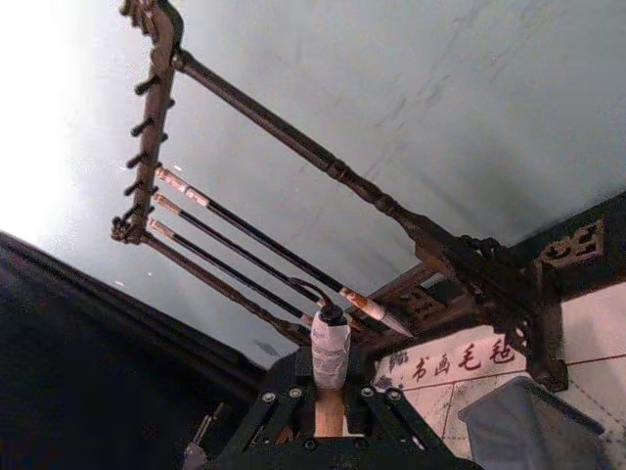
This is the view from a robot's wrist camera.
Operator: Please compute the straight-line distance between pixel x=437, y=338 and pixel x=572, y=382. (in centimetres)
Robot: 16.0
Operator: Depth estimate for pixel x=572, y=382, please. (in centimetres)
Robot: 24.8
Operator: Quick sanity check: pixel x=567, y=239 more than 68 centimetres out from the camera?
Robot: No
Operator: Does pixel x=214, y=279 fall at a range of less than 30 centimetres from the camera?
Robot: No
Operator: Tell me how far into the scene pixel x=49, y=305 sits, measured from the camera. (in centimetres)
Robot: 95.8
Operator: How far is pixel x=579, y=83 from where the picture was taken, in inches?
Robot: 10.3
